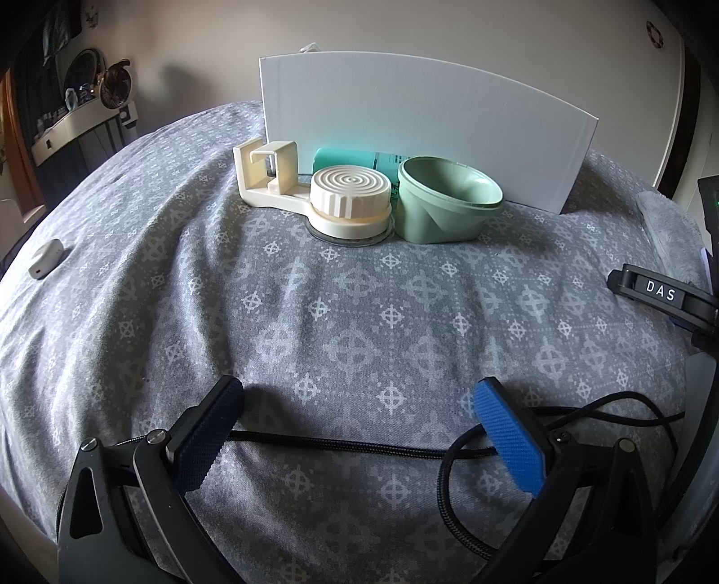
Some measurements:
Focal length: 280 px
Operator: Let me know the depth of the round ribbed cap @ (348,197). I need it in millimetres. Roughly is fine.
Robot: From the viewpoint of this photo, the round ribbed cap @ (348,197) is 149 millimeters away.
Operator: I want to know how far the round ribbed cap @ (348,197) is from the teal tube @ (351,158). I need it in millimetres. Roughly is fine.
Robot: Going straight from the round ribbed cap @ (348,197) to the teal tube @ (351,158) covers 67 millimeters.
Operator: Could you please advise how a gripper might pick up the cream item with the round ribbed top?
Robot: Grip the round ribbed part gently from opposite sides and lift slowly, keeping its hooked arm clear of nearby things.
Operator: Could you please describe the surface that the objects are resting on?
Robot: They are resting on a grey fabric cover with a pale geometric pattern.
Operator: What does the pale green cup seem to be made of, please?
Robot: Smooth plastic
